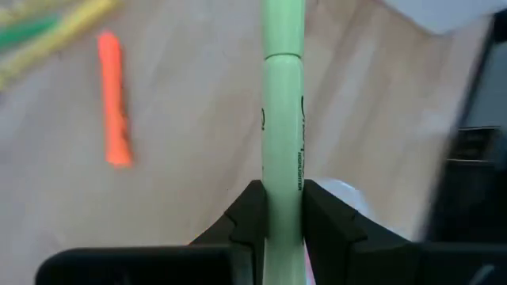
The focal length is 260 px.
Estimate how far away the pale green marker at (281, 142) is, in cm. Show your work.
True span ≈ 1.6 cm
Edges: (262, 142), (303, 142)
Span in the image = 303 - 262 = 41 px
Depth = focal length · true span / span in the image = 260 · 1.6 / 41 = 10.1 cm
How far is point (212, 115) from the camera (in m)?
0.26
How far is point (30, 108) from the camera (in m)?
0.22
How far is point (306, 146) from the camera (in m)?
0.28
